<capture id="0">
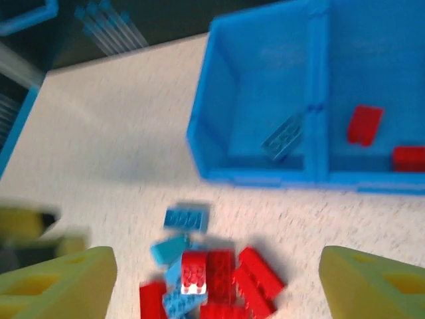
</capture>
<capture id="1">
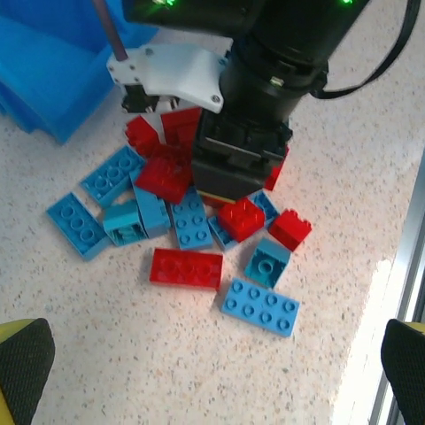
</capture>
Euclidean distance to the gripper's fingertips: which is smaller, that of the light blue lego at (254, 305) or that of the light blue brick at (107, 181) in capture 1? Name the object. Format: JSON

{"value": "light blue lego"}

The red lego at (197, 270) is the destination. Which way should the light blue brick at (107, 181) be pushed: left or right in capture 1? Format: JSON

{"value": "right"}

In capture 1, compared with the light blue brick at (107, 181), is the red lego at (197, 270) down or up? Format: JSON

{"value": "down"}

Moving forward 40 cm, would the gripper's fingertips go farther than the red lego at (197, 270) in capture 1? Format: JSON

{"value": true}

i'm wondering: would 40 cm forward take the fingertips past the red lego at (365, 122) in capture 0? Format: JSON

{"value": true}

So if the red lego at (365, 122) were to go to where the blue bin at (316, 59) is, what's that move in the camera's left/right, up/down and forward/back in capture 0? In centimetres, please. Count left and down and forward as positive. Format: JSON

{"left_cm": 7.3, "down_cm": -6.8, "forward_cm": -2.7}

